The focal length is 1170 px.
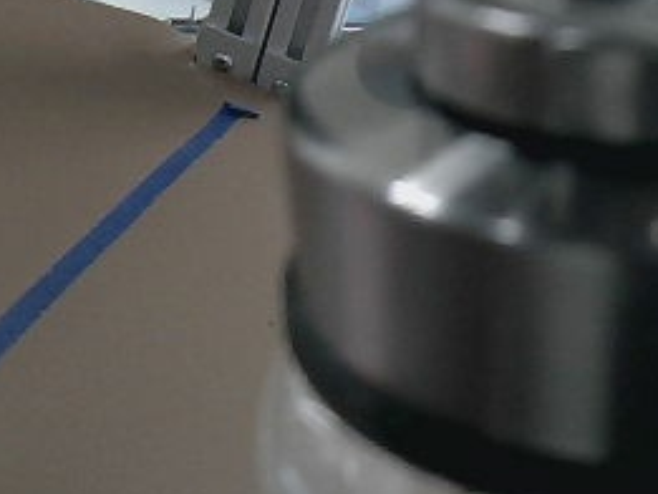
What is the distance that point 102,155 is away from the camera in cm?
52.5

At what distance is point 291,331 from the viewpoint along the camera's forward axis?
37.8cm

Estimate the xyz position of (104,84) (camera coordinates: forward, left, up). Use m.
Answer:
(0.581, 0.104, 0.077)

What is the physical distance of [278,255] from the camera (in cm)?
49.8

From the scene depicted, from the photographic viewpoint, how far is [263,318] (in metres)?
0.456

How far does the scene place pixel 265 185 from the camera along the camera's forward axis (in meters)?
0.545

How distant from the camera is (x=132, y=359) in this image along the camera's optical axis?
1.353 feet

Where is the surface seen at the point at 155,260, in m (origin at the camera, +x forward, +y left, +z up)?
(0.468, 0.066, -0.006)

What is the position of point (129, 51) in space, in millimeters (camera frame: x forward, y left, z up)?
(619, 99, 98)

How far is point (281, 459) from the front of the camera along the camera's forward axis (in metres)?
0.363

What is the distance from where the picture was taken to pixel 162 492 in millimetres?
363

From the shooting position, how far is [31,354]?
1.315ft
